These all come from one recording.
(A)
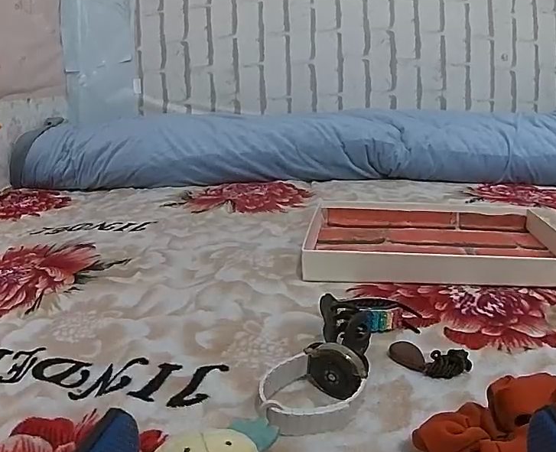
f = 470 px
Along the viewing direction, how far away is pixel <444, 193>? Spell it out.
Ninety-two centimetres.

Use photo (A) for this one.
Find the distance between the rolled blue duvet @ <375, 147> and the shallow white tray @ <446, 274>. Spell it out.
Sixty-one centimetres.

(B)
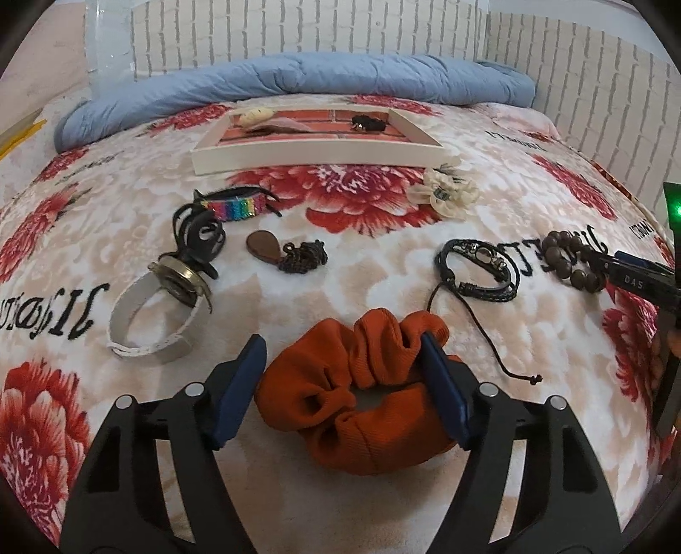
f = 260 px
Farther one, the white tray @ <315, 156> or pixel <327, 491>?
The white tray @ <315, 156>.

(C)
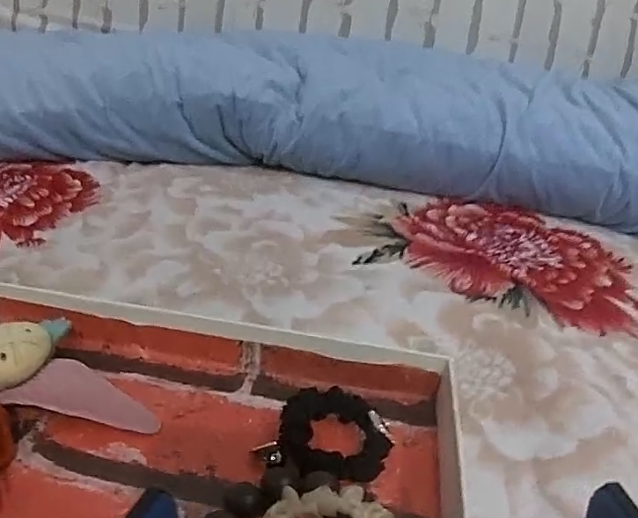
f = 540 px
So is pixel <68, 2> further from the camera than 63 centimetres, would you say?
Yes.

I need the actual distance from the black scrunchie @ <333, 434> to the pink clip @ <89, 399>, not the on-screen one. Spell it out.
Fourteen centimetres.

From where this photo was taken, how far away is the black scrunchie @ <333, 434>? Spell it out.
Twenty-nine centimetres.

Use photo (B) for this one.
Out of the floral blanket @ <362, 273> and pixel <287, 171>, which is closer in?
The floral blanket @ <362, 273>.

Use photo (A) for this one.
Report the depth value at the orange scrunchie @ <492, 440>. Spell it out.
Twenty centimetres.

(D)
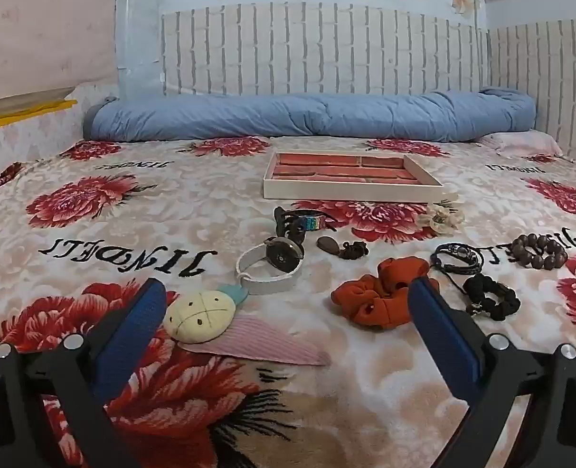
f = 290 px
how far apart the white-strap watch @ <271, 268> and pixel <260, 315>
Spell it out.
Eight centimetres.

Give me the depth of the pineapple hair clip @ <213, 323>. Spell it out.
Twenty centimetres.

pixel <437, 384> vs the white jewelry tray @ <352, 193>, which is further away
The white jewelry tray @ <352, 193>.

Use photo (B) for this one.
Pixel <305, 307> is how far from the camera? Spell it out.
Sixteen centimetres.

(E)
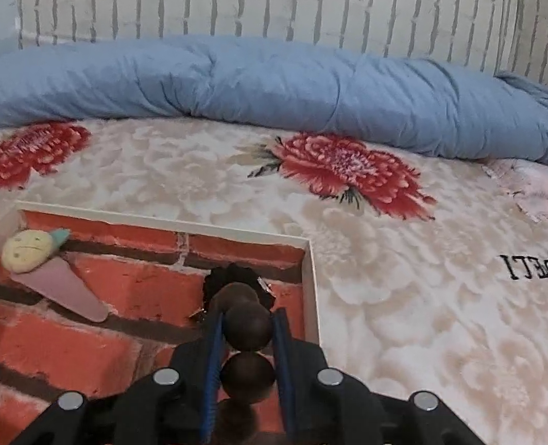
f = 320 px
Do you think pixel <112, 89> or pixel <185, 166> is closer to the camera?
Pixel <185, 166>.

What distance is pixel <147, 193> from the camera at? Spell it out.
Thirty-seven centimetres.

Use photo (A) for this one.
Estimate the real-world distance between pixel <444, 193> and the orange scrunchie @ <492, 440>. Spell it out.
Seventy-eight centimetres.

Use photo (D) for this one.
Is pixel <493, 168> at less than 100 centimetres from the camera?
Yes.

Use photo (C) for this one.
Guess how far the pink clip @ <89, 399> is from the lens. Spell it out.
Twenty-eight centimetres.

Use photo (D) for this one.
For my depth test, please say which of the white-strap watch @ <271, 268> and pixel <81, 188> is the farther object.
Pixel <81, 188>.

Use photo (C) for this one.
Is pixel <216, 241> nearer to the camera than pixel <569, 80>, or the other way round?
Pixel <216, 241>.

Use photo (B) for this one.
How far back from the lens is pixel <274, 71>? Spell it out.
Sixty-three centimetres.

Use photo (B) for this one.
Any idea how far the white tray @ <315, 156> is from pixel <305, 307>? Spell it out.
Twenty-one centimetres.

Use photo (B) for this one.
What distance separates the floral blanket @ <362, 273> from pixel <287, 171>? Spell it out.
Seventeen centimetres.

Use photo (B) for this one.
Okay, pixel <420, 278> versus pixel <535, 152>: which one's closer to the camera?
Pixel <420, 278>.

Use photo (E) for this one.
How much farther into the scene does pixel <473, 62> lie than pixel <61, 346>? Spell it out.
Seventy centimetres.

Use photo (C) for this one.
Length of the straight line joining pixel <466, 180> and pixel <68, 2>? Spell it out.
Ninety-two centimetres.

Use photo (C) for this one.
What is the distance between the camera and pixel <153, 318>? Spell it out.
Thirty-three centimetres.

